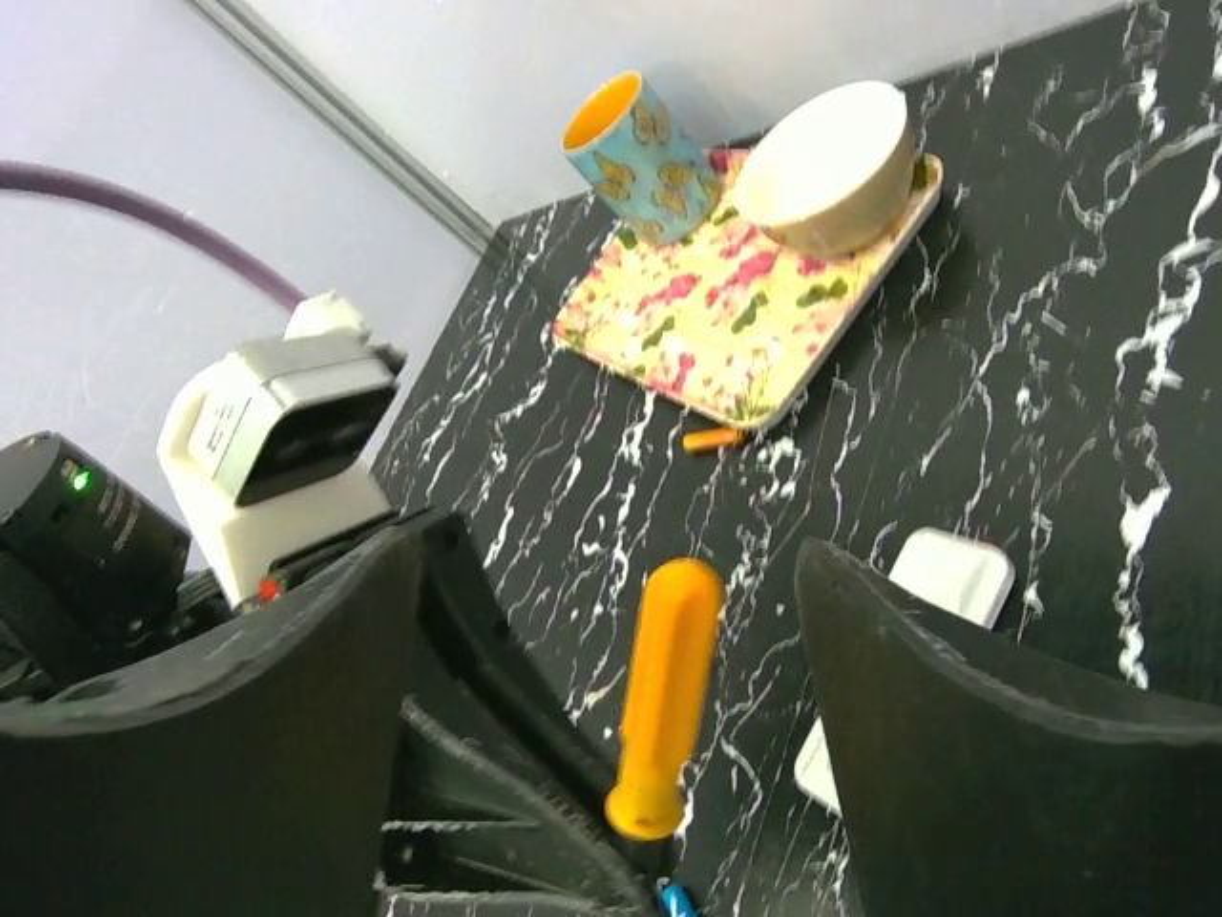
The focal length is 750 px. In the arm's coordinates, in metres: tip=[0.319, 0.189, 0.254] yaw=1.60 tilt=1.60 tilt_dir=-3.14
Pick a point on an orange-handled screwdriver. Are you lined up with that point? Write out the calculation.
Orange-handled screwdriver: pixel (684, 597)
Going straight down, the gripper lands at: (687, 617)
Gap right in the picture ≈ 0.001 m
Gap up in the picture ≈ 0.004 m
Picture right, in the arm's axes = (cos(yaw), sin(yaw)) = (cos(1.60), sin(1.60)) = (-0.029, 1.000)
Picture up, in the arm's axes = (-sin(yaw), cos(yaw)) = (-1.000, -0.029)
Move = gap right * picture right + gap up * picture up = 0.001 * (-0.029, 1.000) + 0.004 * (-1.000, -0.029) = (-0.004, 0.001) m
Goal = tip + move = (0.319, 0.189) + (-0.004, 0.001) = (0.315, 0.190) m
Distance to move = sqrt((-0.004)^2 + 0.001^2) = 0.004 m
Lined up (within 0.02 m)? 0.004 < 0.02, so yes
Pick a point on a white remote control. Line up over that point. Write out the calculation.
White remote control: pixel (961, 574)
Going straight down, the gripper lands at: (687, 617)
Gap right in the picture ≈ 0.022 m
Gap up in the picture ≈ 0.098 m
Picture right, in the arm's axes = (cos(yaw), sin(yaw)) = (cos(1.60), sin(1.60)) = (-0.029, 1.000)
Picture up, in the arm's axes = (-sin(yaw), cos(yaw)) = (-1.000, -0.029)
Move = gap right * picture right + gap up * picture up = 0.022 * (-0.029, 1.000) + 0.098 * (-1.000, -0.029) = (-0.099, 0.019) m
Goal = tip + move = (0.319, 0.189) + (-0.099, 0.019) = (0.220, 0.208) m
Distance to move = sqrt((-0.099)^2 + 0.019^2) = 0.101 m
Lined up to begin with (within 0.02 m)? 0.101 >= 0.02, so no
